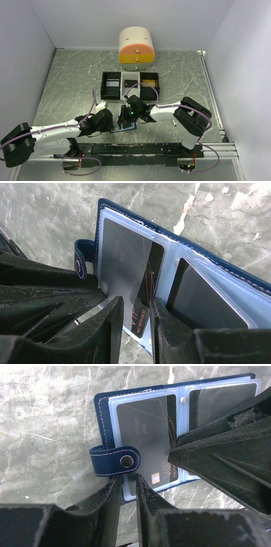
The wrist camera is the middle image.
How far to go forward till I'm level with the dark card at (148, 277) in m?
0.008 m more.
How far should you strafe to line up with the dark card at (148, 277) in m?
Around 0.006 m right.
